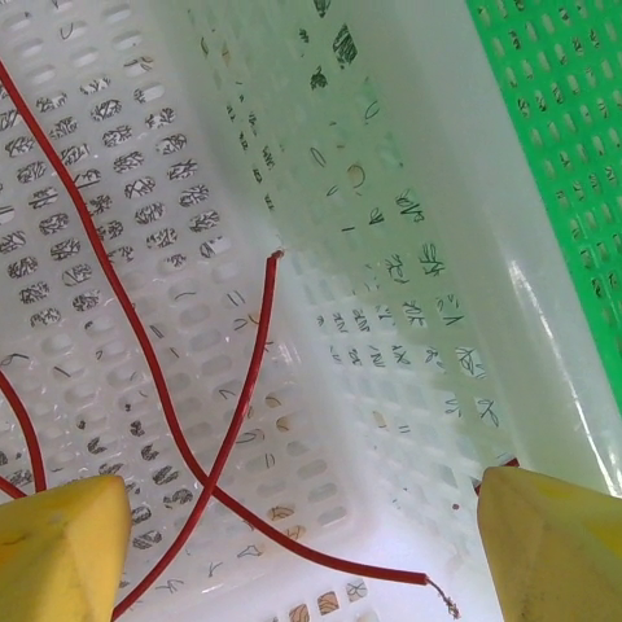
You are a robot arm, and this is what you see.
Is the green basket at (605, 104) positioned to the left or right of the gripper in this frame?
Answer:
Right, that's it.
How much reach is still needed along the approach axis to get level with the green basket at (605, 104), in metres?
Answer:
The green basket at (605, 104): 0.126 metres.
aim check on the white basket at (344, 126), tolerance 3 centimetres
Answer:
No.
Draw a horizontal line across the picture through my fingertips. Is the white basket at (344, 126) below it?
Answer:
No.
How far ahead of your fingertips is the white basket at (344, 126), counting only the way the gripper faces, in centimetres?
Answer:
Roughly 4.1 centimetres ahead of the tips.
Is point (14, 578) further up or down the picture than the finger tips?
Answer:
In the picture, point (14, 578) appears further down.
